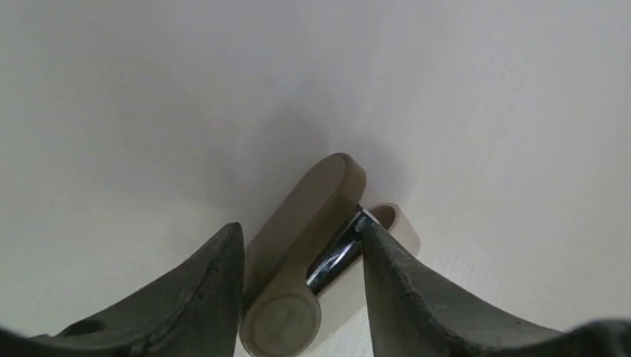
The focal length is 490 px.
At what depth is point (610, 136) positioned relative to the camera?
0.669 ft

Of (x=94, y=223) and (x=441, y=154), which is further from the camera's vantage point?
(x=441, y=154)

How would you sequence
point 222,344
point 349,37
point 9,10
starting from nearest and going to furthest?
point 222,344
point 9,10
point 349,37

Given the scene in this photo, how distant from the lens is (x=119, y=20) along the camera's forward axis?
0.447ft

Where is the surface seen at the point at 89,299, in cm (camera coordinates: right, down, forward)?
(-7.1, 3.8, 14.9)

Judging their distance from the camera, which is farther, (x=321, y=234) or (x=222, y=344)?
(x=321, y=234)

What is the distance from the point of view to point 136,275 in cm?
15.3

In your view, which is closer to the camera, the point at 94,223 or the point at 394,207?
the point at 94,223

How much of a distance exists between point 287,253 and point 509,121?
10.3 centimetres

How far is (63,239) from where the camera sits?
143mm

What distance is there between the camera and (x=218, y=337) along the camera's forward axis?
0.329 ft

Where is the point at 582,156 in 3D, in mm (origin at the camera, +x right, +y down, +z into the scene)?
(110, -9, 201)

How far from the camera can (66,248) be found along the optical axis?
0.473ft

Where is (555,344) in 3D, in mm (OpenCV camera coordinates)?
(19, 13, 39)

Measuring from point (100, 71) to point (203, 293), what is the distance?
0.265 ft

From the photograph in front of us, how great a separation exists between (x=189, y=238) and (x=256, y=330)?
38 millimetres

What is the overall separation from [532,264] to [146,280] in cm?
15.4

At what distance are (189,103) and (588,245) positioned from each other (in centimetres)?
17.9

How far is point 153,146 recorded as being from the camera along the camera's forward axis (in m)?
0.15

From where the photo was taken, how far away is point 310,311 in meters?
0.14

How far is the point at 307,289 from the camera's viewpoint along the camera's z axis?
14.3cm

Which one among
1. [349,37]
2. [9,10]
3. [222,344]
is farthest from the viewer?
[349,37]

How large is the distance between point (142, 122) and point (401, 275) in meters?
0.09
